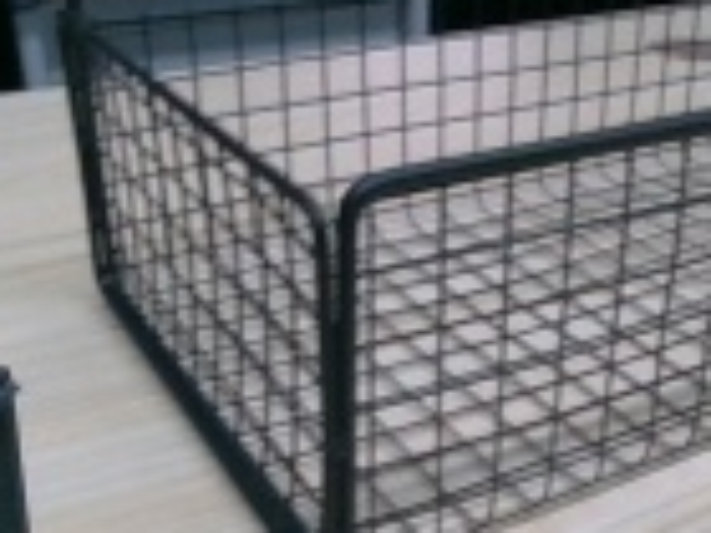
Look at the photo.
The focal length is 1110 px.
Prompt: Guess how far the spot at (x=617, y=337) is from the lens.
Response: 11.2 in

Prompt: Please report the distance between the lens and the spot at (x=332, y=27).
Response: 85.8 in

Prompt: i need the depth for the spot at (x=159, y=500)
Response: 9.1 in

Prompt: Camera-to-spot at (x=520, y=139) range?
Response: 17.4 in

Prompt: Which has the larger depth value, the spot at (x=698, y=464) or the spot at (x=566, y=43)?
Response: the spot at (x=566, y=43)

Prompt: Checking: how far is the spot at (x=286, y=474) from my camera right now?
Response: 9.3 in

